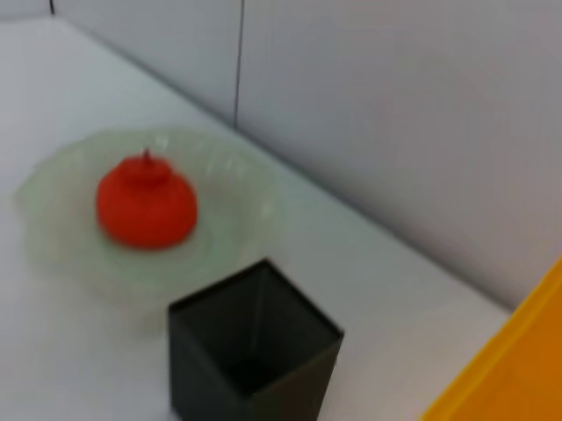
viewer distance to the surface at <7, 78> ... 0.673 m
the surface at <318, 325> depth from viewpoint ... 0.313 m
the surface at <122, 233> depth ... 0.455 m
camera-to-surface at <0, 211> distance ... 0.485 m
